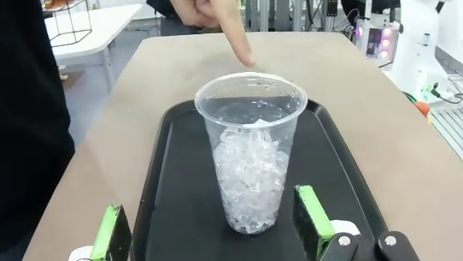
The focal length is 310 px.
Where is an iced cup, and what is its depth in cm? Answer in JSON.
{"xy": [252, 149], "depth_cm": 23.9}
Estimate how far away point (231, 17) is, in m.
0.261
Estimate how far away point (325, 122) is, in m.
0.461
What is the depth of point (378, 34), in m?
2.466
